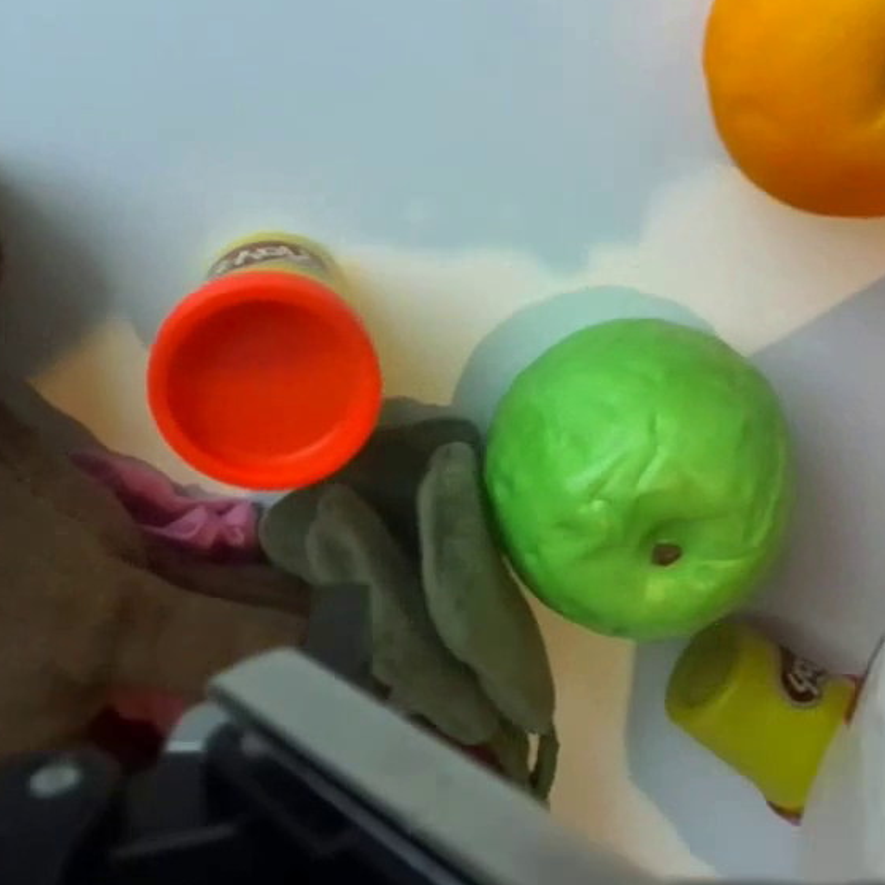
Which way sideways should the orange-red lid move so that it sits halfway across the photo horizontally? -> Right.
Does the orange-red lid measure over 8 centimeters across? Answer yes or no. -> No.
